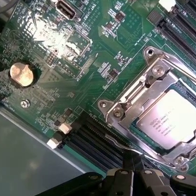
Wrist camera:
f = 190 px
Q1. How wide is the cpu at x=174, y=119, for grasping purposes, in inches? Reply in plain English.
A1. For the cpu at x=174, y=119, the width is 1.7 inches.

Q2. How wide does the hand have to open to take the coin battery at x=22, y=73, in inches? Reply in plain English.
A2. The true width of the coin battery at x=22, y=73 is 0.8 inches.

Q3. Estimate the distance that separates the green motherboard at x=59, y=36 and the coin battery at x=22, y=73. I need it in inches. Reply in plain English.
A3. The distance of the green motherboard at x=59, y=36 from the coin battery at x=22, y=73 is about 1.7 inches.

